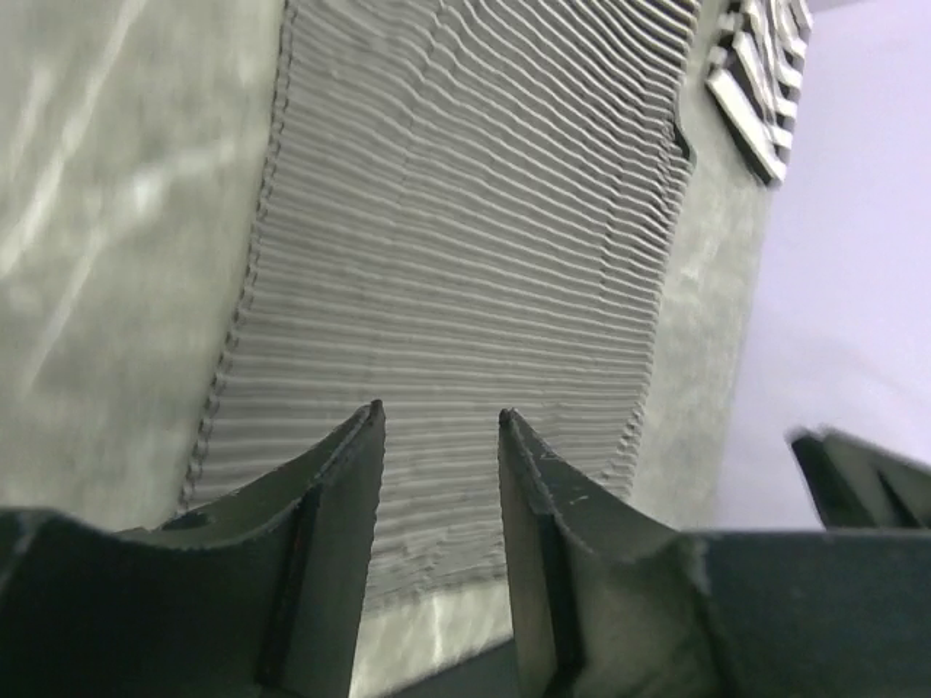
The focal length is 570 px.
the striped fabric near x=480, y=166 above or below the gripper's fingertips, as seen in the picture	above
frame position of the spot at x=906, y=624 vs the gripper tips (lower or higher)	lower
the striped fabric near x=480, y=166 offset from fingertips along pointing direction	21.7 cm
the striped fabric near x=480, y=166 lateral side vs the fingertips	right
